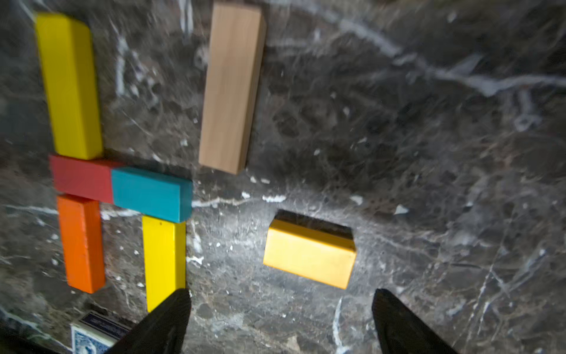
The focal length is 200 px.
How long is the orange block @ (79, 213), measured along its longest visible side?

Around 9.2 cm.

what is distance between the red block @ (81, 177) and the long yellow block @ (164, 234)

Around 8.1 cm.

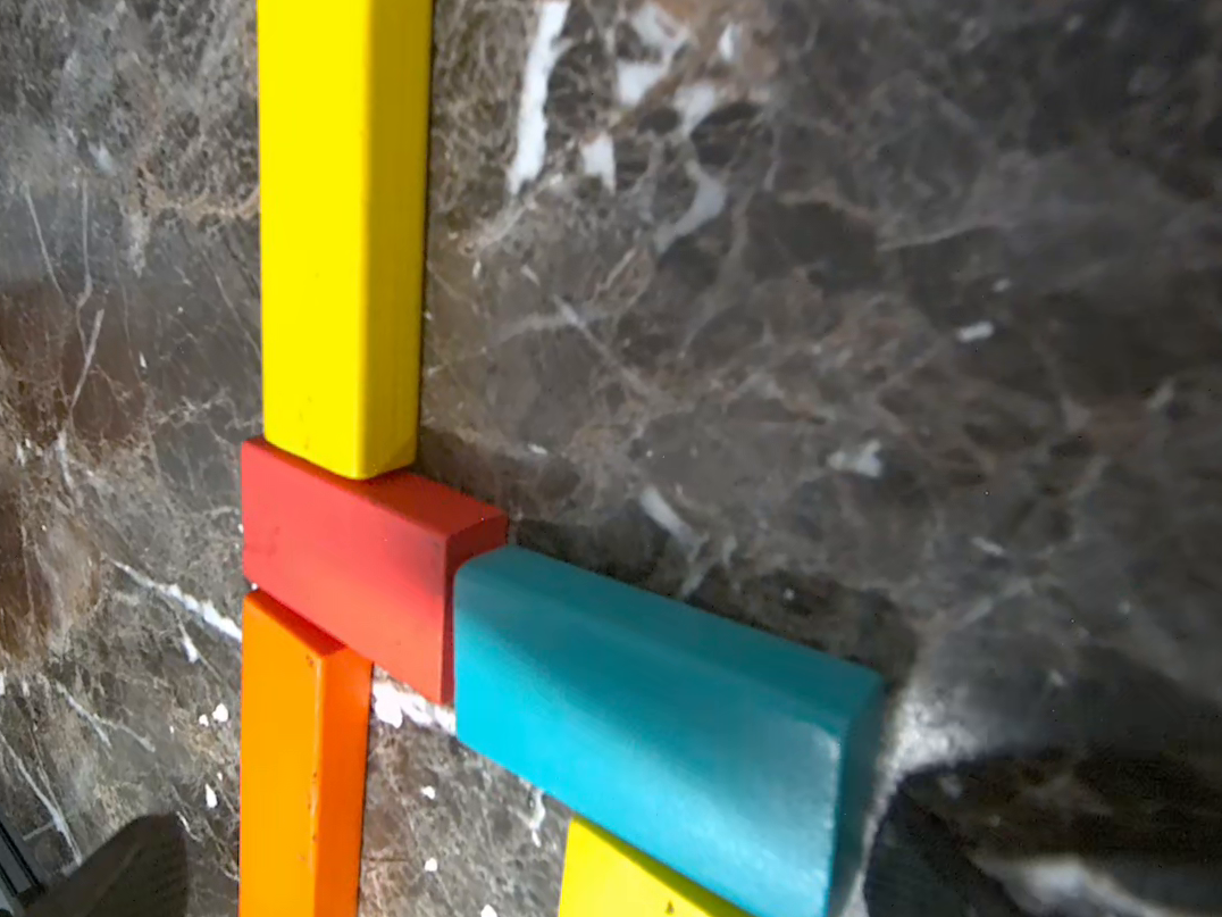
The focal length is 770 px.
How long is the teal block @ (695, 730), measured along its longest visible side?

Around 5.9 cm.

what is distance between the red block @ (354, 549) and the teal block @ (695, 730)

Around 6.7 cm.

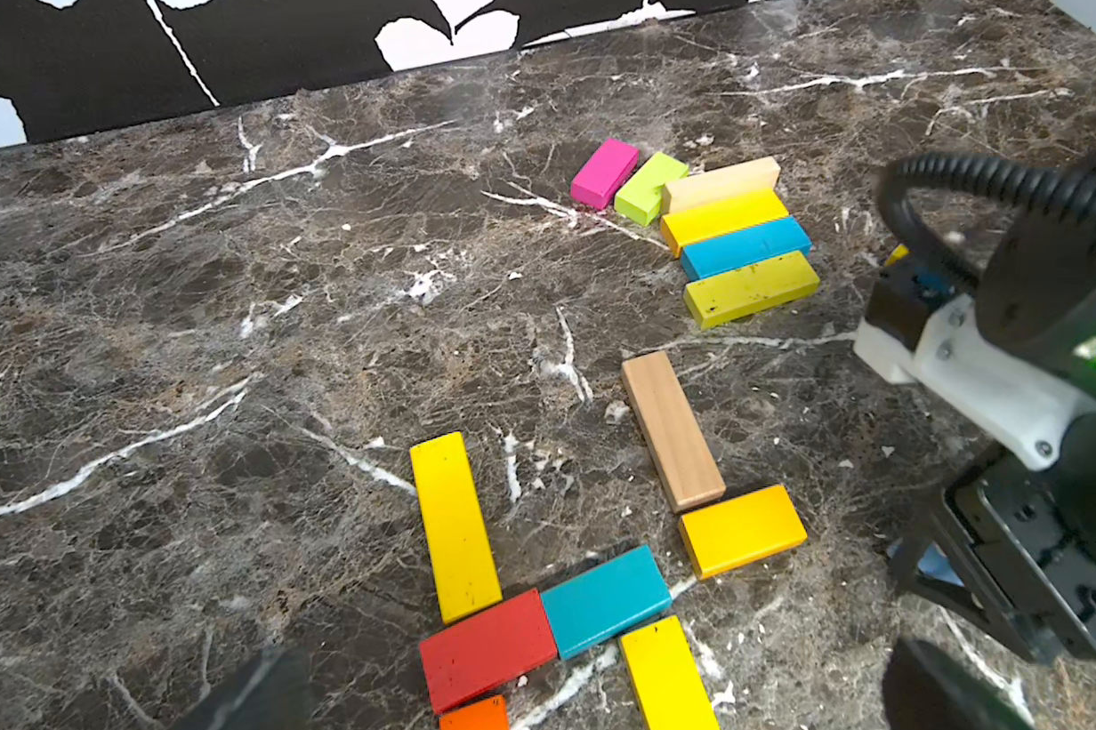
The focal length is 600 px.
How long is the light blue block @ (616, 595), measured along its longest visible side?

Around 5.8 cm.

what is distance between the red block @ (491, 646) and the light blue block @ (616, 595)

Around 6.2 cm.

